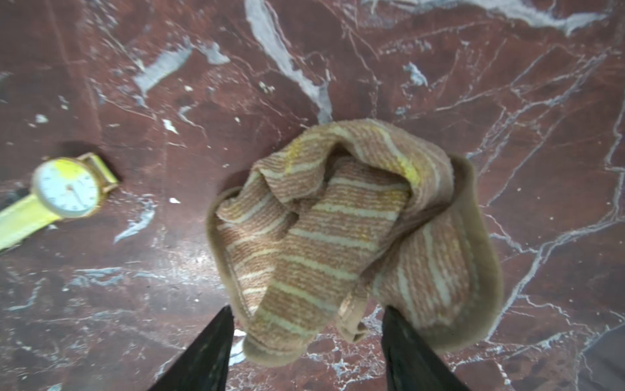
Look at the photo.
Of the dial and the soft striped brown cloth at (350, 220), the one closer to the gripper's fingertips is the soft striped brown cloth.
